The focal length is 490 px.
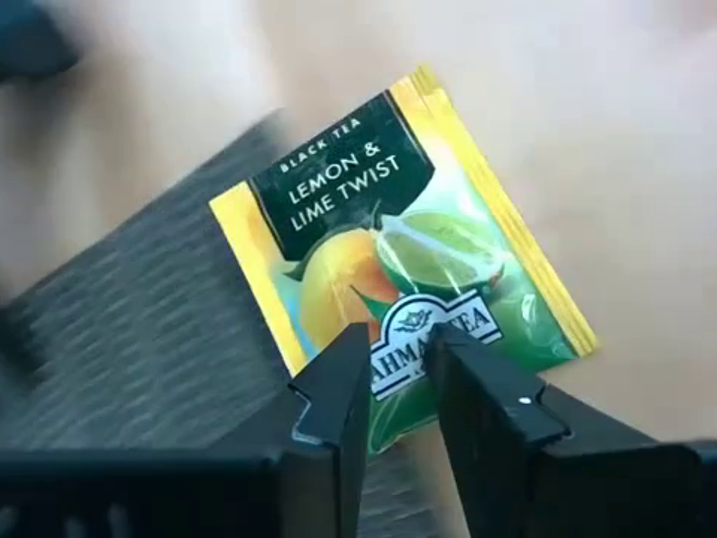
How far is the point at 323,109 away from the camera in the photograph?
125mm

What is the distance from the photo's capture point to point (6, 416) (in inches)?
6.23

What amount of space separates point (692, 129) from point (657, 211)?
0.017 m

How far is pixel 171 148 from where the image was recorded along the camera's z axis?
14.4 cm

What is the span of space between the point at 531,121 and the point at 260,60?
76mm

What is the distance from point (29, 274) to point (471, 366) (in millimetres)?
152

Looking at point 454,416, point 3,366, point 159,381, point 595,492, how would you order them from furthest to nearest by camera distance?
point 3,366, point 159,381, point 454,416, point 595,492

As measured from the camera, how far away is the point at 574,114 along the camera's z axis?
0.102 metres

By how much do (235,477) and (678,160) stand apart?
10.0 cm

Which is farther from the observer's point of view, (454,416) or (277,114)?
(277,114)

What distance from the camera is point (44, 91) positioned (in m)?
0.170

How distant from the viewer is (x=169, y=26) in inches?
5.90

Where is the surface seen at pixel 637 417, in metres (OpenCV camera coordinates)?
(0.053, 0.028, 0.091)

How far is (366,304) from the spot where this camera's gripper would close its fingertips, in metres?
0.015

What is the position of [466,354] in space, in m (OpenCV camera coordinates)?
(0.020, 0.015, 0.088)

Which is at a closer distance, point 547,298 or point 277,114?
point 547,298

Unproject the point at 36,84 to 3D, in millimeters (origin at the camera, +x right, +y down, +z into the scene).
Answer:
(-114, -66, 172)

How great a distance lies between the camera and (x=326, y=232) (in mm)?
118

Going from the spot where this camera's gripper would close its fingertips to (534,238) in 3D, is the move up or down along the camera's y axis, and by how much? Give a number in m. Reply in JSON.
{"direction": "up", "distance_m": 0.025}

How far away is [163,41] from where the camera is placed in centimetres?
15.0

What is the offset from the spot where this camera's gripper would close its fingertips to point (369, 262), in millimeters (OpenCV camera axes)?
(-9, -20, 3)

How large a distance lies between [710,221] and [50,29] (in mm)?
201

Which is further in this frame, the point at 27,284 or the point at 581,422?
the point at 27,284

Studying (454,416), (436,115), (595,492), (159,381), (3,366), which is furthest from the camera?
(3,366)

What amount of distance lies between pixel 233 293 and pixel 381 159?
51mm

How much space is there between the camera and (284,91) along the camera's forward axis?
5.15 inches

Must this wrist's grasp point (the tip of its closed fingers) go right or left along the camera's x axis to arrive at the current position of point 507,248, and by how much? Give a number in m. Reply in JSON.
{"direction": "right", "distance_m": 0.019}
